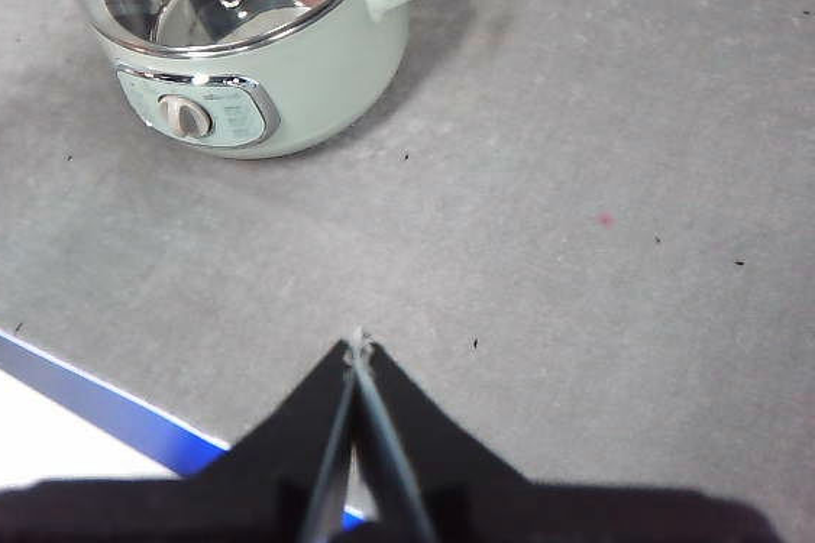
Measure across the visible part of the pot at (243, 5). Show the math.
Physical size ≈ 23.1 cm
Opposite edges: (89, 20), (408, 20)
Size in the image = 408 - 89 = 319 px
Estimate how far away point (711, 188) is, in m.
0.468
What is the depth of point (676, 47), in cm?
53.0
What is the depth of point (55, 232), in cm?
53.6
